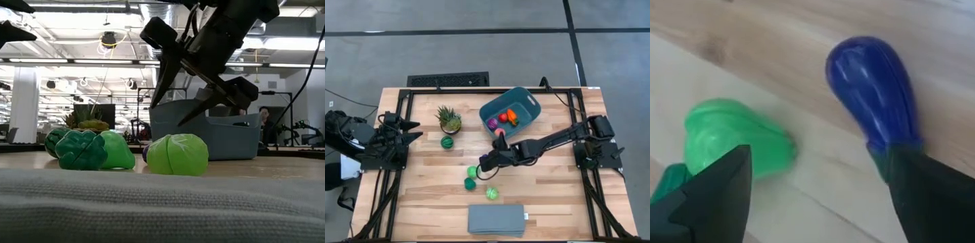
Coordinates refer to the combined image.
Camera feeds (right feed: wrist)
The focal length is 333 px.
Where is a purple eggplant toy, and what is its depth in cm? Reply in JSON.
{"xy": [873, 102], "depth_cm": 14.6}
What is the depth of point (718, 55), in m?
0.229
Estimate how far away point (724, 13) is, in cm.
22.8
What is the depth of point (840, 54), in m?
0.158
